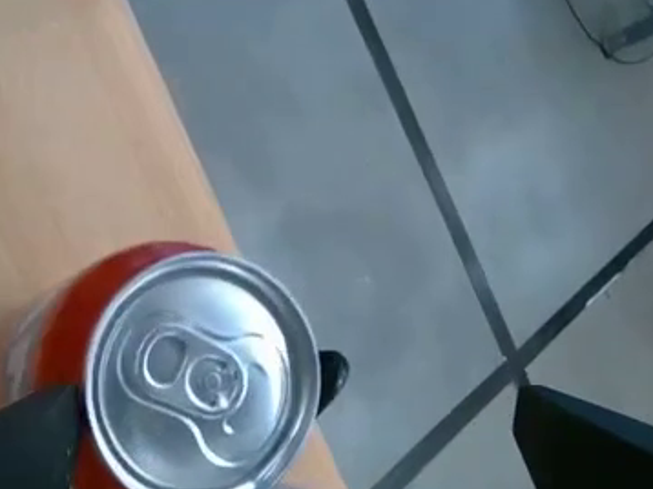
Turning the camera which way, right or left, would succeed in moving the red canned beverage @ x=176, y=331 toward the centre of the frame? Left
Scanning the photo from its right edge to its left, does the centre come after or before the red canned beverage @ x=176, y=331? Before
